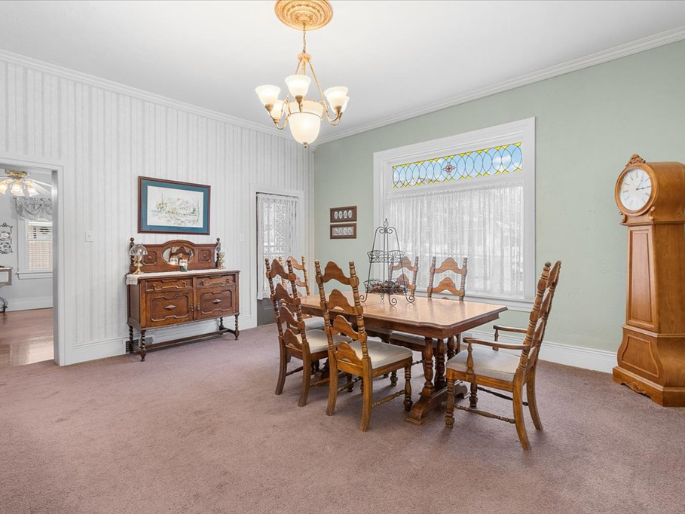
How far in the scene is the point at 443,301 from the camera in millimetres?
3346

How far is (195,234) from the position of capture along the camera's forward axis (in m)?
5.00

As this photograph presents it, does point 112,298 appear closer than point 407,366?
No

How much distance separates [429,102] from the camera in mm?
4836

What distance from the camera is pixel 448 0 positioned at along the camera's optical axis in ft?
9.22

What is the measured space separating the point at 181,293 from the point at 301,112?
2749 millimetres

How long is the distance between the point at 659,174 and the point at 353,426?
296 centimetres

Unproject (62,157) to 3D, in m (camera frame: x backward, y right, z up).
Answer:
(-3.91, -2.91, 1.04)

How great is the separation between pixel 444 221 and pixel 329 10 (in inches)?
112

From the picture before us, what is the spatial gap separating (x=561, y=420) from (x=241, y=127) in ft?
16.7

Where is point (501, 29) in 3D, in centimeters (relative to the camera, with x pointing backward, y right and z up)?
(-319, 133, 190)

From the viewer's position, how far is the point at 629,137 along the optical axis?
139 inches

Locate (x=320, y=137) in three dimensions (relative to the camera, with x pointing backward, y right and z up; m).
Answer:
(-6.21, -0.36, 1.95)

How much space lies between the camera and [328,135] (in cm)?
610

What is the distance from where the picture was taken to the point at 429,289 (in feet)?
12.0

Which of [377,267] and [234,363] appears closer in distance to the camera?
[234,363]

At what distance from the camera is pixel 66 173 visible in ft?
12.9

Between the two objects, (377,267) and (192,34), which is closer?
(192,34)

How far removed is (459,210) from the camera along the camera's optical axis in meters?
4.72

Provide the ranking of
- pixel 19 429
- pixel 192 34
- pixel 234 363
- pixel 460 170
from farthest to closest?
pixel 460 170 → pixel 234 363 → pixel 192 34 → pixel 19 429

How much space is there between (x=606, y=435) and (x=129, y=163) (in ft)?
16.8

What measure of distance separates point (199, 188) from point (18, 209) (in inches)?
214

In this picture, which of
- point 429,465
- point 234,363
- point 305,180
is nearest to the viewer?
point 429,465
